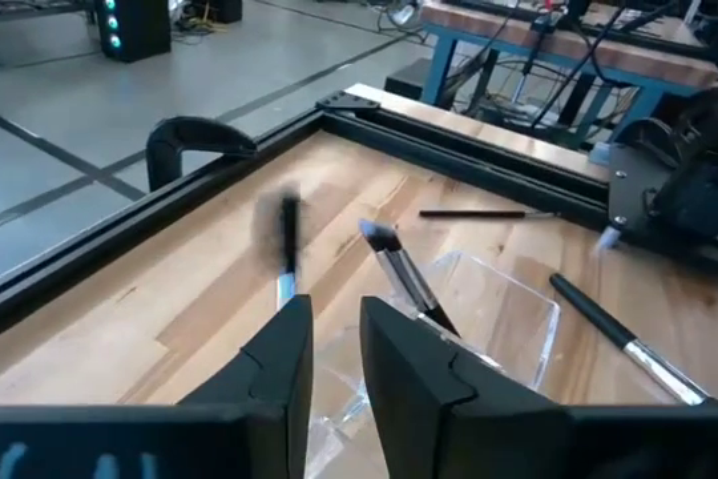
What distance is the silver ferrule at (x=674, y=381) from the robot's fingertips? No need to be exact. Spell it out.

eleven inches

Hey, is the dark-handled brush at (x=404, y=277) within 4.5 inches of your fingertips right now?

yes

